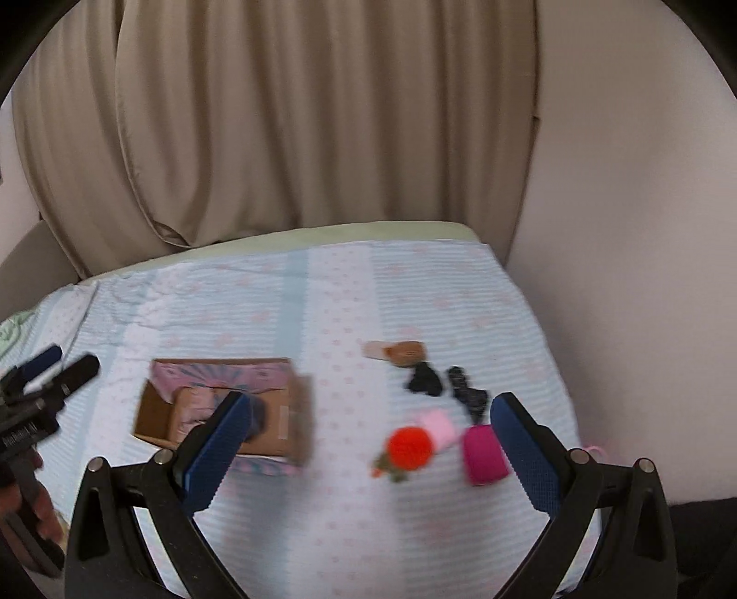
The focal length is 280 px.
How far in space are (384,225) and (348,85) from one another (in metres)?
0.426

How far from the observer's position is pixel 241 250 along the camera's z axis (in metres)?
0.761

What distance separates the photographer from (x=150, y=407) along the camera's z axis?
365 millimetres

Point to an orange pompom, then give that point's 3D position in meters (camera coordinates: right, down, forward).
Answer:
(409, 448), at (0.055, 0.188, 0.364)

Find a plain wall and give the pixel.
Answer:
(645,230)

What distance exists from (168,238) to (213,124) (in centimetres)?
40.2

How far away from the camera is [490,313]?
0.562 meters

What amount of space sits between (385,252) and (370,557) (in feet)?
2.138

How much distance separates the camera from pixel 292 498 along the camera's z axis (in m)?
0.343

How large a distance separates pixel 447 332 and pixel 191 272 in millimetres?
698

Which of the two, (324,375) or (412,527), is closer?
(412,527)

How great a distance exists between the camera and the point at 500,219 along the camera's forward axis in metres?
0.780

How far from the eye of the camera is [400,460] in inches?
14.02

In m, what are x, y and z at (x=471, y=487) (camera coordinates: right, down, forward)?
(0.150, 0.255, 0.341)

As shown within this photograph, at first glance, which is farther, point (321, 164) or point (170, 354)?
point (321, 164)

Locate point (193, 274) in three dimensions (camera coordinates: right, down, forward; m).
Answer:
(-0.502, -0.110, 0.690)

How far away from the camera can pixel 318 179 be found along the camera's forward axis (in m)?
0.745

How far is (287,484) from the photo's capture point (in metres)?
0.358

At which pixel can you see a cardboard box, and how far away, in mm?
[302,414], 438 mm

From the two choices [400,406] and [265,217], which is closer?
[400,406]
